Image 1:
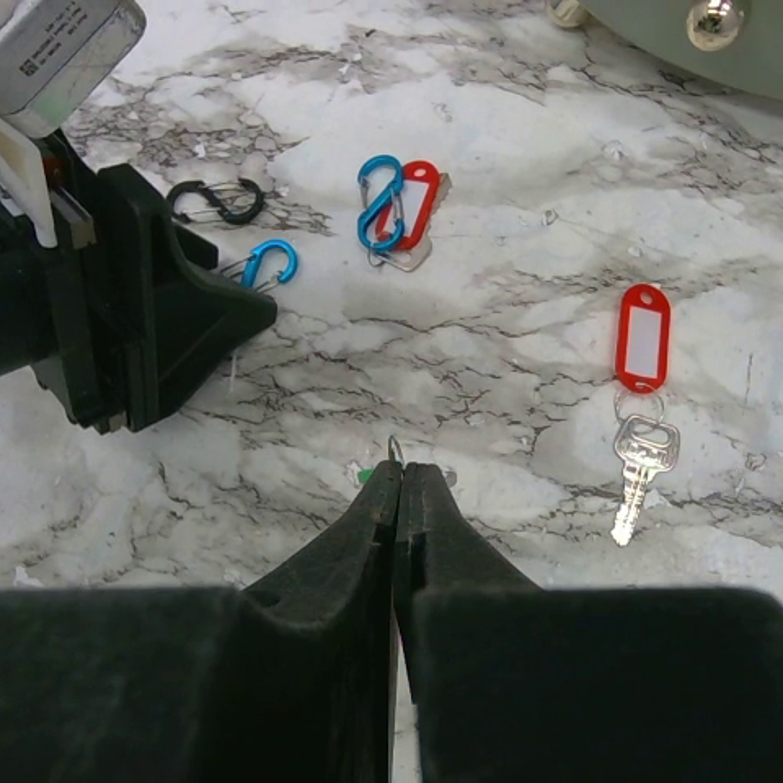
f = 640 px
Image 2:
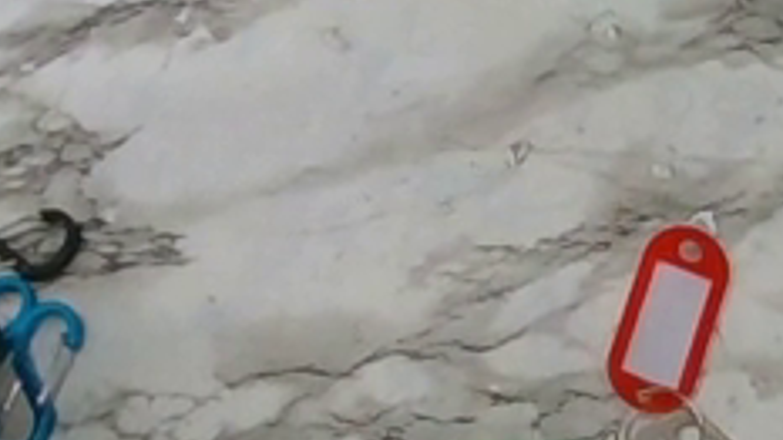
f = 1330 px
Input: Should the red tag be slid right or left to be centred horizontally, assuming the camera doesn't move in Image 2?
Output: left
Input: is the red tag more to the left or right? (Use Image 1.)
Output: right
